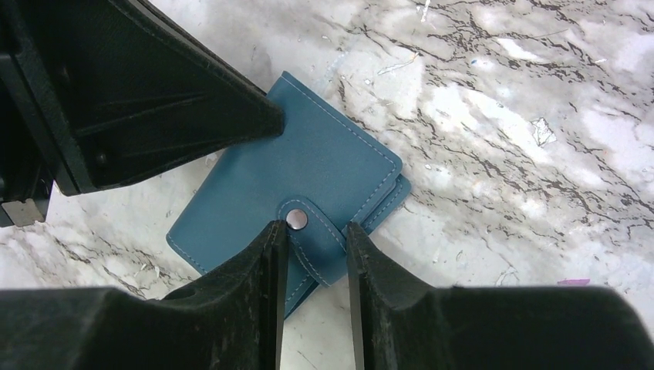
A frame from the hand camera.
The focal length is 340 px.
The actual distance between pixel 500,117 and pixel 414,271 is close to 8.0 cm.
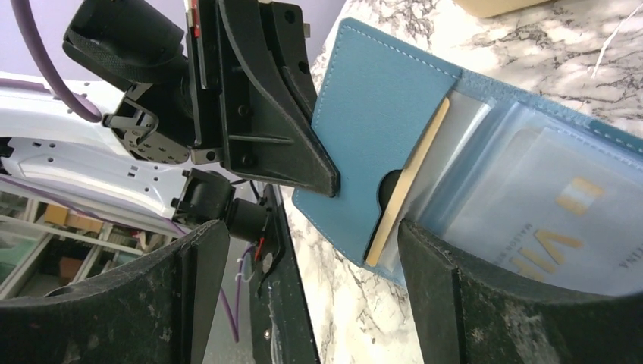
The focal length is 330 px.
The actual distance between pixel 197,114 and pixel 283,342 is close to 27.8 cm.
